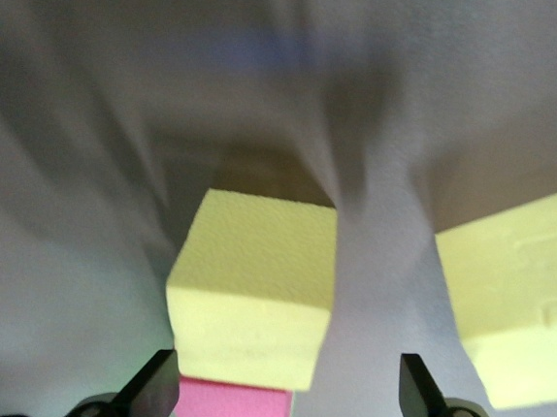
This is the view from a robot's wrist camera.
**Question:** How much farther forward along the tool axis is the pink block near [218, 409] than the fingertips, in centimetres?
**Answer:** about 2.0 centimetres

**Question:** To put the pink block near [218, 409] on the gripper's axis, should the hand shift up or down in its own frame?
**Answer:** down

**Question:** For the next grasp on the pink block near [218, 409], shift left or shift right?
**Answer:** left

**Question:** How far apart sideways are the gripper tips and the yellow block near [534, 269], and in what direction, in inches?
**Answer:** 3.6 inches to the right

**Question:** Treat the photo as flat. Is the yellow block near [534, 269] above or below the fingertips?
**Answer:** above

